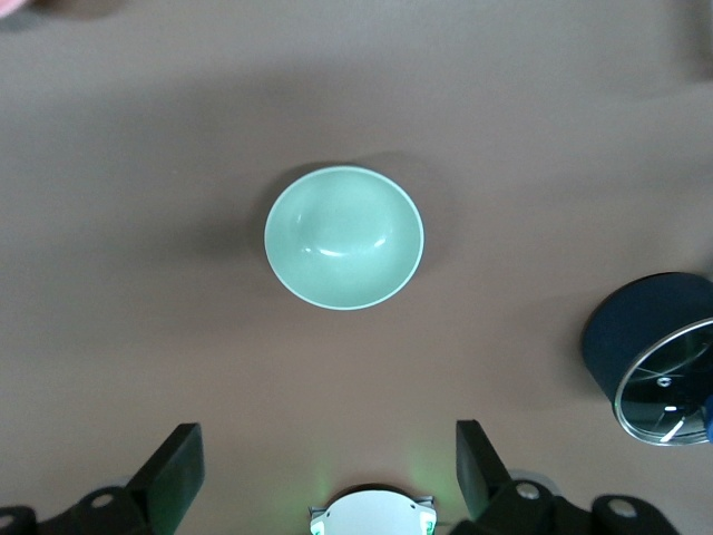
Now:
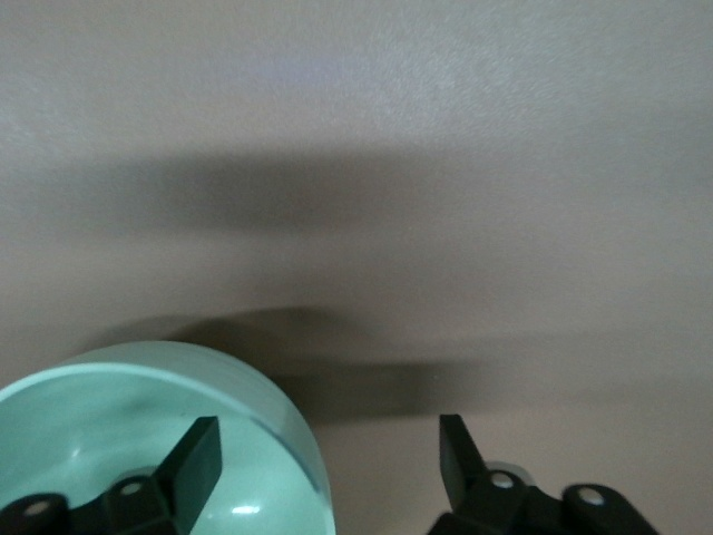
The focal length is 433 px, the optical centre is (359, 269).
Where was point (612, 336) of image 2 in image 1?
[544, 154]
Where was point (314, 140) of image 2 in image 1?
[408, 66]
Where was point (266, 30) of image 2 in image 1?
[387, 15]
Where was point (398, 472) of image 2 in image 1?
[443, 232]
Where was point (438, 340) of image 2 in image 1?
[463, 161]
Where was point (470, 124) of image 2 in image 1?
[479, 54]
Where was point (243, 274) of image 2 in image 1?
[372, 134]
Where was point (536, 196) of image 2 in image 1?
[508, 87]
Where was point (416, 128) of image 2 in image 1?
[454, 58]
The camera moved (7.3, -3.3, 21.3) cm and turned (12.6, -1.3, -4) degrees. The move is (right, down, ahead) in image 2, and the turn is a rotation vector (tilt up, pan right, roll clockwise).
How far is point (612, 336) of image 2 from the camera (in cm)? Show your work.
In image 1: (544, 154)
Lens distortion: small
Corrected for the turn = (544, 154) rotated by (-12.6, 1.3, 4) degrees = (554, 264)
Shift in y = 264 - 336 = -72 px
Pixels from centre = 264 - 269 = -5 px
Depth = (focal length × move down - pixels from centre × move ahead) / shift = (433 × (-3.3) - (-5) × 21.3) / (-72) = (-1428.9 - (-106.5)) / (-72) = -1322.4 / (-72) = 18.4 cm
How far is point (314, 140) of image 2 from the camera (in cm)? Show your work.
In image 1: (408, 66)
Lens distortion: small
Corrected for the turn = (408, 66) rotated by (-12.6, 1.3, 4) degrees = (424, 176)
Shift in x = 424 - 314 = 110 px
Pixels from centre = 424 - 359 = 65 px
Depth = (focal length × move right - pixels from centre × move ahead) / shift = (433 × 7.3 - 65 × 21.3) / 110 = (3160.9 - 1384.5) / 110 = 1776.4 / 110 = 16.1 cm
